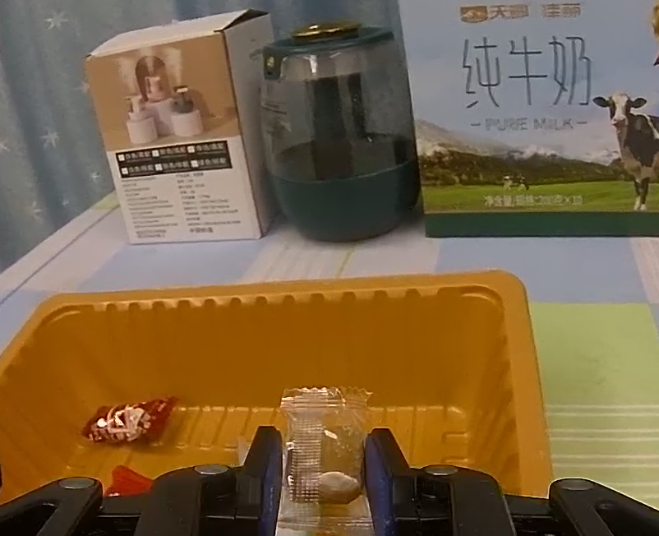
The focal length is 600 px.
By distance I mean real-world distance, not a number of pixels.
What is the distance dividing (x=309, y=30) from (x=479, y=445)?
0.34 metres

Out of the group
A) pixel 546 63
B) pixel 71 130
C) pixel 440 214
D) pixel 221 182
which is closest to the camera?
pixel 546 63

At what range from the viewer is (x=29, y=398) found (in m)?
0.30

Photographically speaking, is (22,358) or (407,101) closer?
(22,358)

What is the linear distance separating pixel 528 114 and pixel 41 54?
2.212ft

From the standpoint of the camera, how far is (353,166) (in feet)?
1.54

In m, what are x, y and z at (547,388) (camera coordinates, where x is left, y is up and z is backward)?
(-0.120, -0.065, -0.318)

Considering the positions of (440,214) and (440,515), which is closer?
(440,515)

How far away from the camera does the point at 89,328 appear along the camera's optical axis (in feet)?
1.12

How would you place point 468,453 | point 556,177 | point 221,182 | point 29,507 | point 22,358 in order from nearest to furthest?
point 29,507
point 468,453
point 22,358
point 556,177
point 221,182

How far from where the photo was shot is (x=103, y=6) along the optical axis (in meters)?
0.70

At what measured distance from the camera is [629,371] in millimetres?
314

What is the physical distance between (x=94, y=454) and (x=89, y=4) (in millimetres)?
615

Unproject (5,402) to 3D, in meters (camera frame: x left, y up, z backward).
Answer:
(0.173, -0.070, -0.290)

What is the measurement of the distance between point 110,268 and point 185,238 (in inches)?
2.91

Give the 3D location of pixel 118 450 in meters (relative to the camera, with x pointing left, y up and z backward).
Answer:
(0.119, -0.102, -0.323)

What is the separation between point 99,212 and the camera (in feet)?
2.19

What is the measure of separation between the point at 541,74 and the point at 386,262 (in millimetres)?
183

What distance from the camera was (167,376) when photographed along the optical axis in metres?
0.34

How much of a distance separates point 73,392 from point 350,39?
1.044ft

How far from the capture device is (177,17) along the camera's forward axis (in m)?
0.68

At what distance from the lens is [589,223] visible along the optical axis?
0.45 metres

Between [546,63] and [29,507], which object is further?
[546,63]
